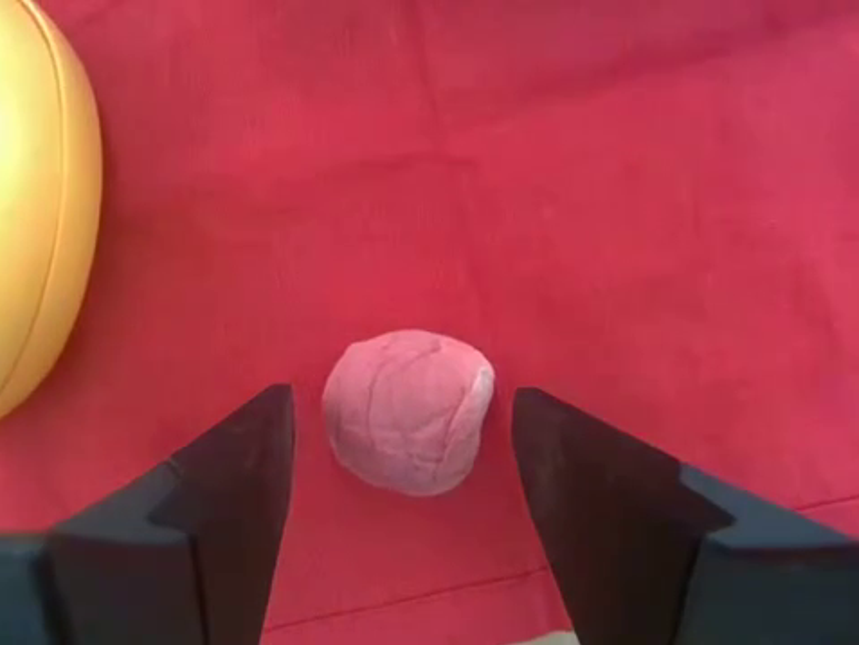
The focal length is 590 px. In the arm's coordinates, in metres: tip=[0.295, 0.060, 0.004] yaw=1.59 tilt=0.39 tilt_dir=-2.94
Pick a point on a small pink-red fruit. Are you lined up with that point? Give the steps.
Small pink-red fruit: at (407, 409)
Spot straight below the gripper: (412, 422)
Gap right in the picture ≈ 0.000 m
Gap up in the picture ≈ 0.002 m
Picture right, in the arm's axes = (cos(yaw), sin(yaw)) = (cos(1.59), sin(1.59)) = (-0.019, 1.000)
Picture up, in the arm's axes = (-sin(yaw), cos(yaw)) = (-1.000, -0.019)
Move = gap right × picture right + gap up × picture up = 0.000 × (-0.019, 1.000) + 0.002 × (-1.000, -0.019) = (-0.002, 0.000) m
New position = tip + move = (0.295, 0.060) + (-0.002, 0.000) = (0.293, 0.060) m
Distance to move = √((-0.002)² + 0.000²) = 0.002 m
Lined up (within 0.02 m)? 0.002 < 0.02, so yes
